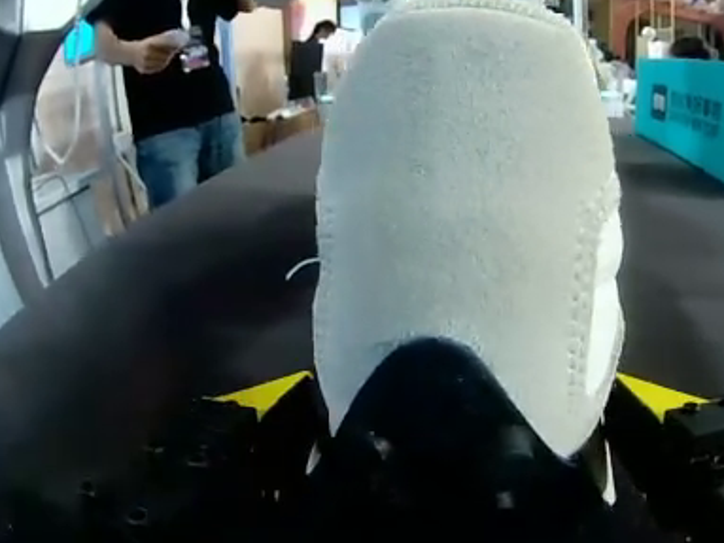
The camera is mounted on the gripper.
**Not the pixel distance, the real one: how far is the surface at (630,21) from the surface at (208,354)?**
6430mm

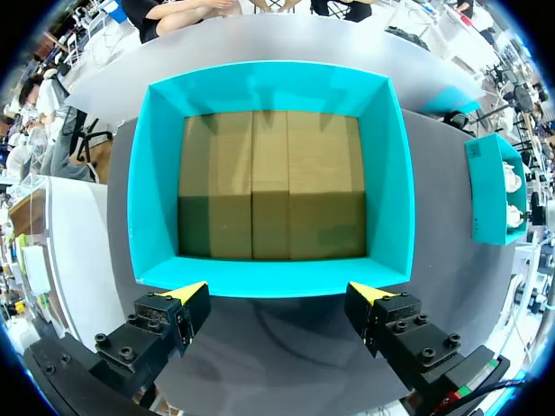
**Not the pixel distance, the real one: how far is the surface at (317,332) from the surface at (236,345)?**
178mm

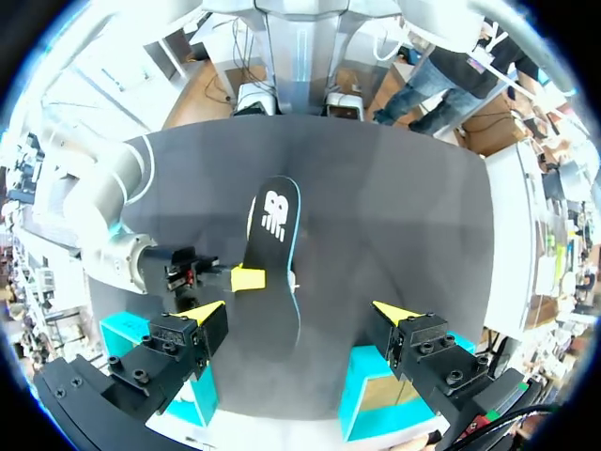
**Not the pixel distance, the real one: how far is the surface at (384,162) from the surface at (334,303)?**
407mm

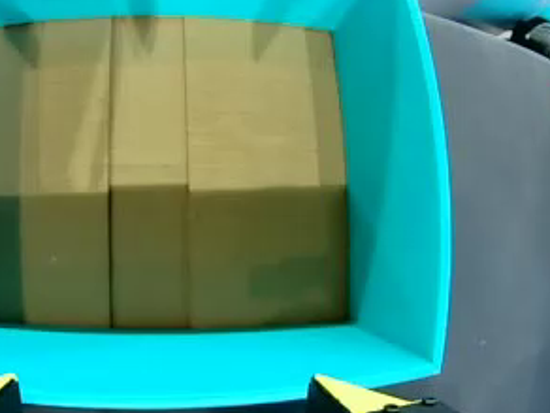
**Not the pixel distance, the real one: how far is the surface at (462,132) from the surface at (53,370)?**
454mm

